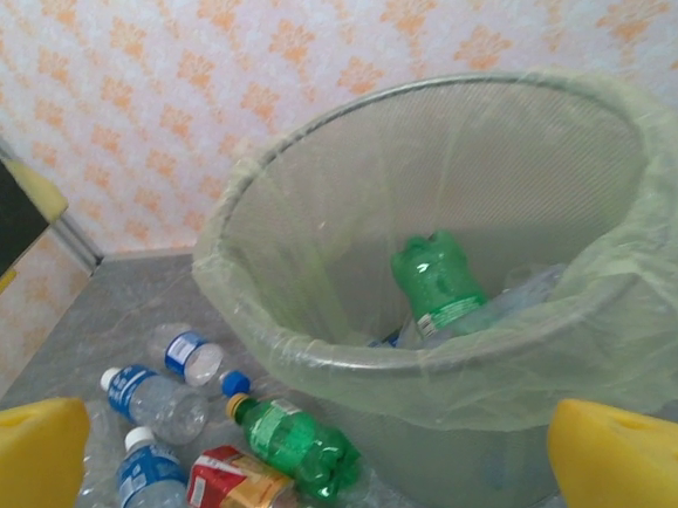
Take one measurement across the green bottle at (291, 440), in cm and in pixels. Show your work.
Physical span ~ 5.7 cm
Opposite edges: (272, 466), (311, 416)
Span in pixels = sqrt((311 - 272)**2 + (466 - 416)**2) = 63 px
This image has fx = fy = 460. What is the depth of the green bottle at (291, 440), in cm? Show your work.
Distance from the camera = focal length * physical span / span in pixels = 460 * 5.7 / 63 = 41.6 cm
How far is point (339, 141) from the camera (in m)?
0.382
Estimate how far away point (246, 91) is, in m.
0.614
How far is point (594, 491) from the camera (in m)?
0.080
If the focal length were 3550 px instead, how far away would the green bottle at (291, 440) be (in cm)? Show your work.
Distance from the camera = focal length * physical span / span in pixels = 3550 * 5.7 / 63 = 321.2 cm
